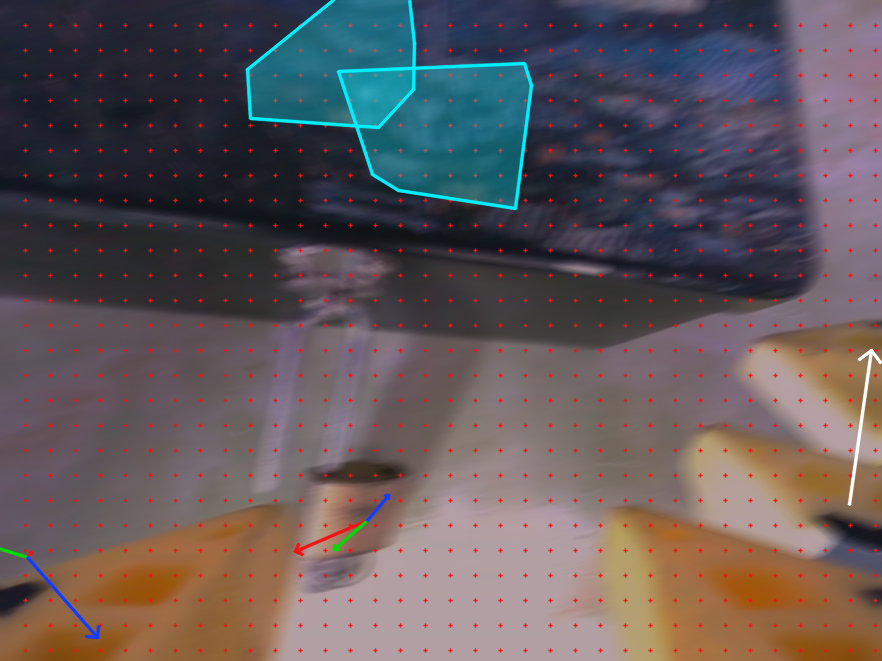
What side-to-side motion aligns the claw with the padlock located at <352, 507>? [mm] left by 28
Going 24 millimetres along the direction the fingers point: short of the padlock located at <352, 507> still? yes
